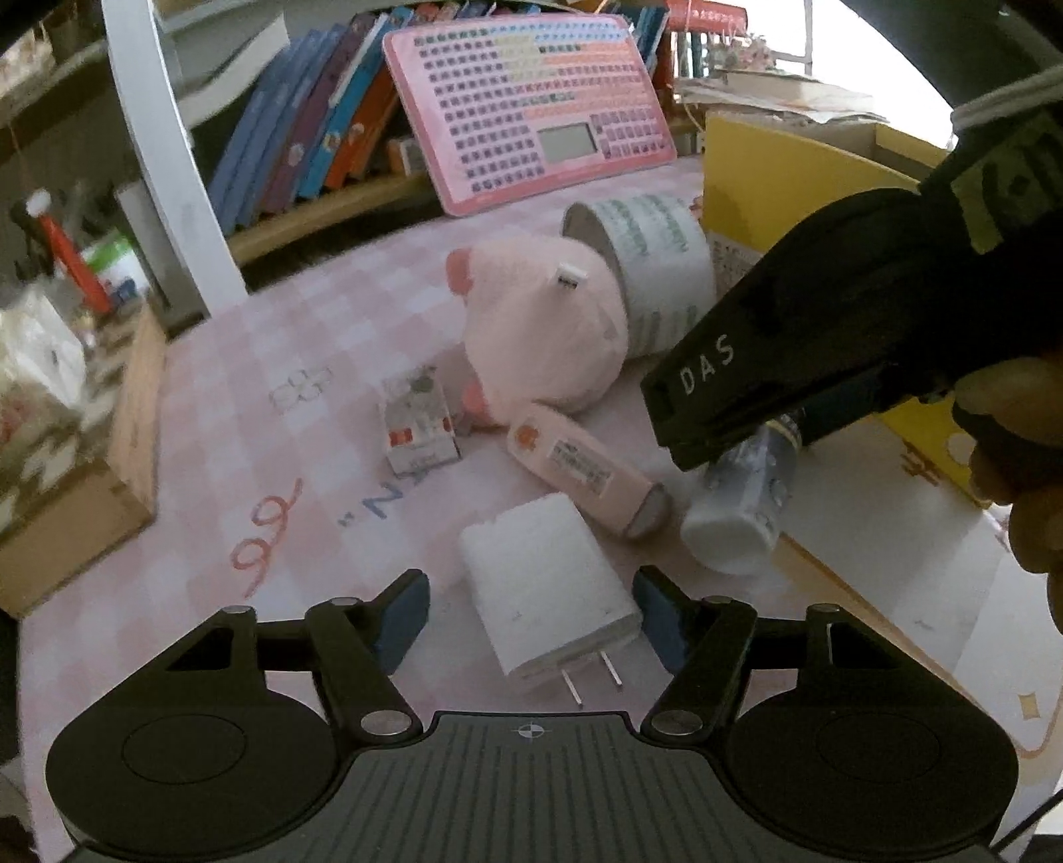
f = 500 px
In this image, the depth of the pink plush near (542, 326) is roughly 0.181 meters.
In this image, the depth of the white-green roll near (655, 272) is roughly 0.195 meters.
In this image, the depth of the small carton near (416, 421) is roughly 0.215 meters.
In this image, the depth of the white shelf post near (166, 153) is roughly 0.258 meters.
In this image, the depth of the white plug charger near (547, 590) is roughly 0.143 meters.
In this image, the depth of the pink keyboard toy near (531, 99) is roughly 0.421 meters.
